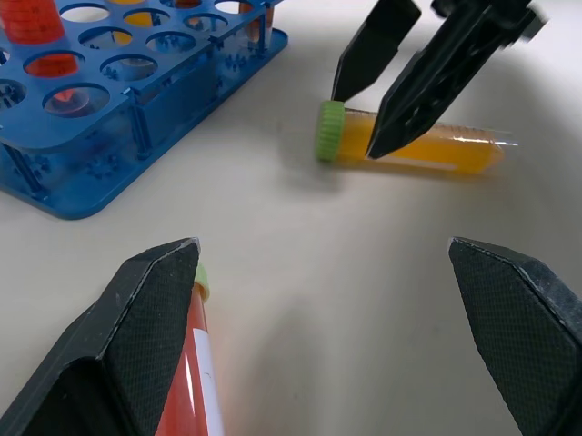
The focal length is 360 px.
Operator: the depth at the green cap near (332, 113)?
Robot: 19.4 cm
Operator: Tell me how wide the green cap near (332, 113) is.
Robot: 1.4 cm
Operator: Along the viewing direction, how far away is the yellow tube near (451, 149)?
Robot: 20.2 cm
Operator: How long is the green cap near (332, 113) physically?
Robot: 3.3 cm
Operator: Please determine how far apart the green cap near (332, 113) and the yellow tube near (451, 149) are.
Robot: 7.1 cm
